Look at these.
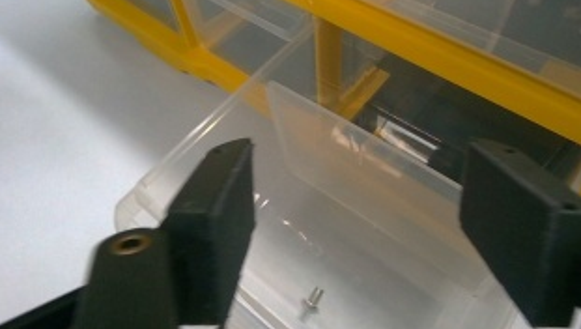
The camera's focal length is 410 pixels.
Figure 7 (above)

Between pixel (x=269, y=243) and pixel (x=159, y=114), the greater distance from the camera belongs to pixel (x=159, y=114).
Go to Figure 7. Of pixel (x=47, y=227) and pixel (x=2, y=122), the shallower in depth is pixel (x=47, y=227).
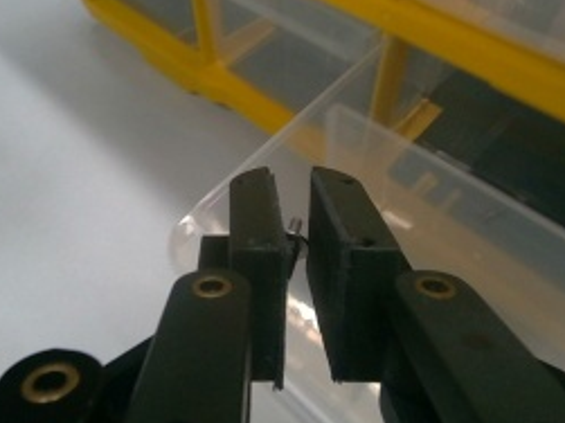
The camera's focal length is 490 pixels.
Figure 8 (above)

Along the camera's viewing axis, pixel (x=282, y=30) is 0.233 meters out.
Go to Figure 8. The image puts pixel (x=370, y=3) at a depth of 0.179 meters.
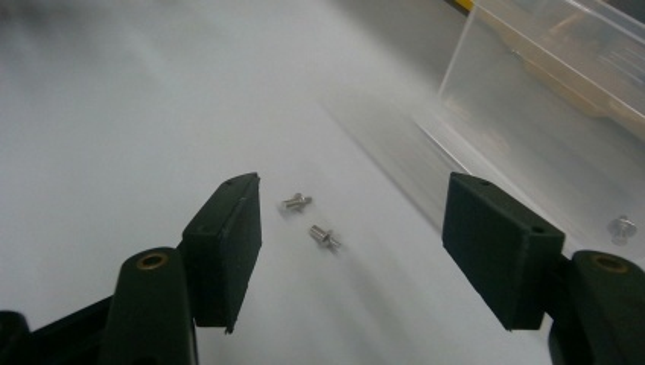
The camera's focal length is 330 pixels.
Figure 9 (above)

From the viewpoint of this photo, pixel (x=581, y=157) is 0.190 meters away.
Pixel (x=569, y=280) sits 0.065 meters from the camera.
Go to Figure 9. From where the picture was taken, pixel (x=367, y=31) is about 0.240 meters away.
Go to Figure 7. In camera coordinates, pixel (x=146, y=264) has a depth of 0.064 meters.
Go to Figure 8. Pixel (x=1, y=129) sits 0.303 meters from the camera.
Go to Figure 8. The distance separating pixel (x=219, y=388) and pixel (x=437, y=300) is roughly 0.034 meters.
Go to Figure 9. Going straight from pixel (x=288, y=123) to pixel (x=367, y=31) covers 0.101 meters.
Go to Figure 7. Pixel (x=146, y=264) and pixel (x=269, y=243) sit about 0.172 meters from each other.
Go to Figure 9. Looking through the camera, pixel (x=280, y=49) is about 0.230 meters away.
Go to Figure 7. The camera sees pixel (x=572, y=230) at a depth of 0.066 meters.
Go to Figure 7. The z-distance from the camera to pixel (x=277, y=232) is 0.237 meters.
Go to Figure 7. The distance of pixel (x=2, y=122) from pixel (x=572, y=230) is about 0.351 meters.
